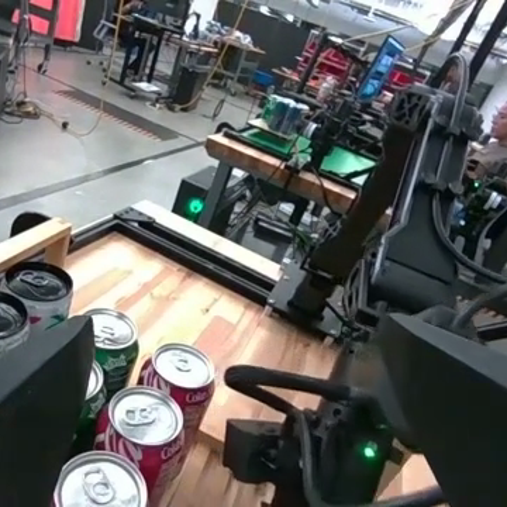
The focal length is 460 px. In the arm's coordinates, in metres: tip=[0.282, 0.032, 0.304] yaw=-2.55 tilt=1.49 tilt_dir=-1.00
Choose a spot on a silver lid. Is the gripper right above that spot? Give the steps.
Silver lid: pixel (102, 480)
Spot straight below the gripper: below the image
Offset right in the image ≈ -0.010 m
Offset up in the image ≈ 0.103 m
Image right, in the arm's axes = (cos(yaw), sin(yaw)) = (cos(-2.55), sin(-2.55)) = (-0.830, -0.558)
Image up, in the arm's axes = (-sin(yaw), cos(yaw)) = (0.558, -0.830)
Move = offset right · image right + offset up · image up = -0.010 · (-0.830, -0.558) + 0.103 · (0.558, -0.830) = (0.066, -0.080) m
Target = tip + move = (0.282, 0.032) + (0.066, -0.080) = (0.348, -0.048) m
Length of the move = √(0.066² + (-0.080)²) = 0.104 m
Lined up (within 0.02 m)? 0.104 ≥ 0.02, so no
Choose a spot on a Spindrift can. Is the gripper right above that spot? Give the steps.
Spindrift can: pixel (35, 280)
Spot straight below the gripper: below the image
Offset right in the image ≈ -0.102 m
Offset up in the image ≈ 0.237 m
Image right, in the arm's axes = (cos(yaw), sin(yaw)) = (cos(-2.55), sin(-2.55)) = (-0.830, -0.558)
Image up, in the arm's axes = (-sin(yaw), cos(yaw)) = (0.558, -0.830)
Move = offset right · image right + offset up · image up = -0.102 · (-0.830, -0.558) + 0.237 · (0.558, -0.830) = (0.217, -0.140) m
Target = tip + move = (0.282, 0.032) + (0.217, -0.140) = (0.499, -0.108) m
Length of the move = √(0.217² + (-0.140)²) = 0.258 m
Lined up (within 0.02 m)? 0.258 ≥ 0.02, so no
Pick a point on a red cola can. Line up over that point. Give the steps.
Red cola can: pixel (138, 423)
Spot straight below the gripper: below the image
Offset right in the image ≈ 0.005 m
Offset up in the image ≈ 0.153 m
Image right, in the arm's axes = (cos(yaw), sin(yaw)) = (cos(-2.55), sin(-2.55)) = (-0.830, -0.558)
Image up, in the arm's axes = (-sin(yaw), cos(yaw)) = (0.558, -0.830)
Move = offset right · image right + offset up · image up = 0.005 · (-0.830, -0.558) + 0.153 · (0.558, -0.830) = (0.081, -0.130) m
Target = tip + move = (0.282, 0.032) + (0.081, -0.130) = (0.363, -0.098) m
Length of the move = √(0.081² + (-0.130)²) = 0.153 m
Lined up to begin with (within 0.02 m)? 0.153 ≥ 0.02, so no
